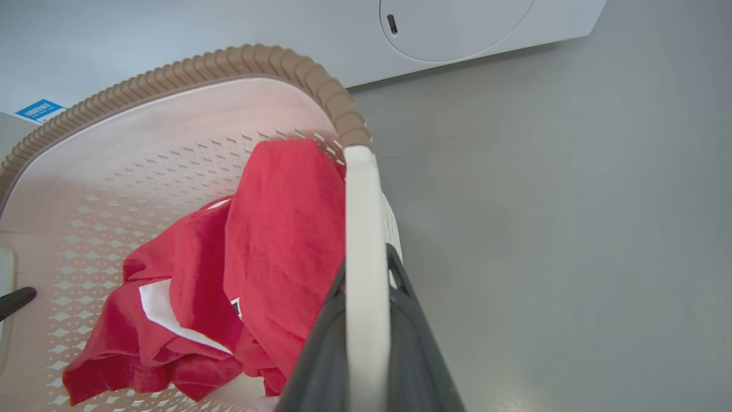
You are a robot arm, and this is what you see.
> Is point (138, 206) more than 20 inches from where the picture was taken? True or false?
False
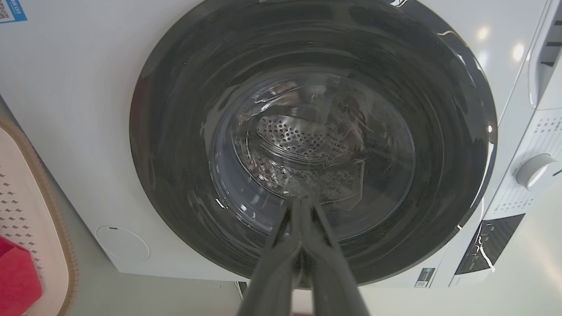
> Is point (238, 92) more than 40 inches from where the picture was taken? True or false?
False
